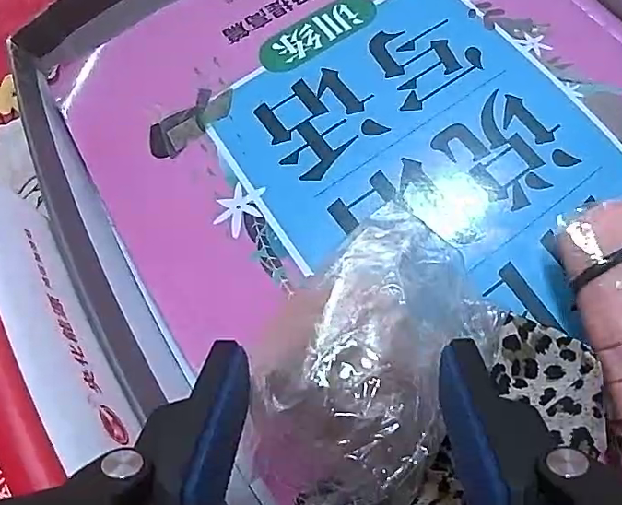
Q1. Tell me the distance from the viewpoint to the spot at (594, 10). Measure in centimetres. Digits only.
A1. 19.7

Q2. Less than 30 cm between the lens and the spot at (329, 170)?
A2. yes

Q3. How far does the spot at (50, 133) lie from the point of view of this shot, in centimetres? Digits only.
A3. 20.1

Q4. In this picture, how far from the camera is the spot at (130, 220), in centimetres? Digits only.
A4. 19.9

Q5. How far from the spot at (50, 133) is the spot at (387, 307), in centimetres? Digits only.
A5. 15.2

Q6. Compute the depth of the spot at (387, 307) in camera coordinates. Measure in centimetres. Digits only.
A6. 12.8

